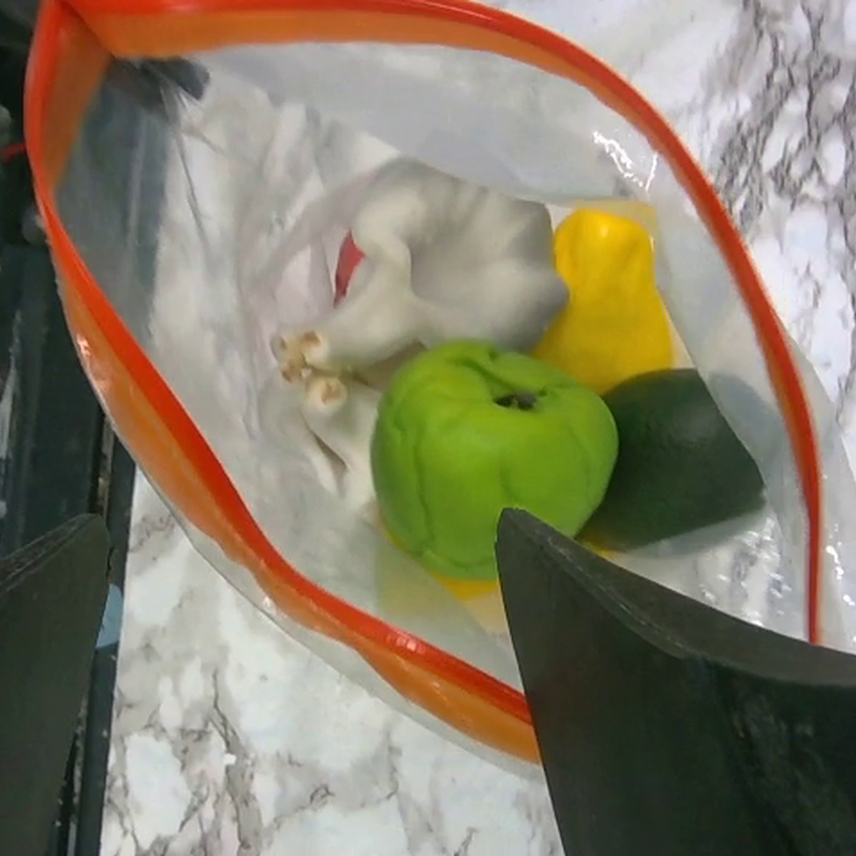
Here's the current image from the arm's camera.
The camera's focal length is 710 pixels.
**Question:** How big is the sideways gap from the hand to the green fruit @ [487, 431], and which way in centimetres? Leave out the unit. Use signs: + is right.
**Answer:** 4.7

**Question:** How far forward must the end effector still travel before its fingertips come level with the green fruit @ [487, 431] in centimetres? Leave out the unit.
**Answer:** 3.7

